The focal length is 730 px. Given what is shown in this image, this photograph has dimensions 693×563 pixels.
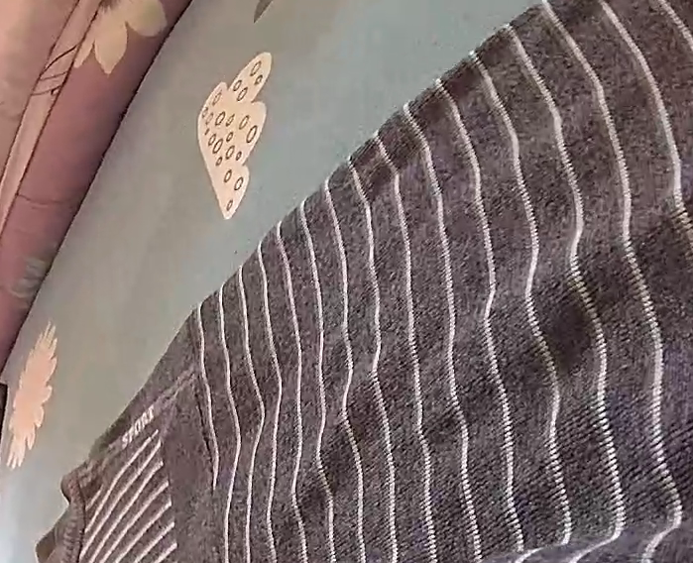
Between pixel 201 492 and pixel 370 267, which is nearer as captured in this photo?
pixel 370 267

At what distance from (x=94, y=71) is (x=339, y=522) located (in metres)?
0.623

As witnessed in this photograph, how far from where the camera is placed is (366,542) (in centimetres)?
19.9

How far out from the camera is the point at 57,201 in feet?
2.525

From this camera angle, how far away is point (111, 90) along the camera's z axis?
71.7 cm

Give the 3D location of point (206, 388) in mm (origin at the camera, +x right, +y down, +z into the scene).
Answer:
(-59, 43, 305)

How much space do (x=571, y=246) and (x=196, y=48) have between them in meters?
0.463

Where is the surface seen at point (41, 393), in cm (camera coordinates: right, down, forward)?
(-28.0, 9.1, 63.2)

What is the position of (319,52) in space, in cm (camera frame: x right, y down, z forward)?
(-1.4, -11.2, 34.8)

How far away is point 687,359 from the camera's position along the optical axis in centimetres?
13.9

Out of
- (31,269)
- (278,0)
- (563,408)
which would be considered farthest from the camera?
(31,269)

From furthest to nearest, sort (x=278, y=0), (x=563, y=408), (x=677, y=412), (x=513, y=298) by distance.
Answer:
(x=278, y=0), (x=513, y=298), (x=563, y=408), (x=677, y=412)

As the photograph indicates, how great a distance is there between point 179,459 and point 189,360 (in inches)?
1.74

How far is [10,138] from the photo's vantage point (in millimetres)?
725

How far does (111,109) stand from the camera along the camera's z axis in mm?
728

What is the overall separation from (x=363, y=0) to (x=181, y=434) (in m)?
0.213

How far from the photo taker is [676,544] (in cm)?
10.4

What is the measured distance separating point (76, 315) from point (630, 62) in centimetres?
52.1

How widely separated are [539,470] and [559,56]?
120mm

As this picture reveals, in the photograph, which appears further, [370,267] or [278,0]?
[278,0]

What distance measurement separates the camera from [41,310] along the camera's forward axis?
0.756 meters

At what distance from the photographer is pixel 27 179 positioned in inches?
29.55

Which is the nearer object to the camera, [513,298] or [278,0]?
[513,298]
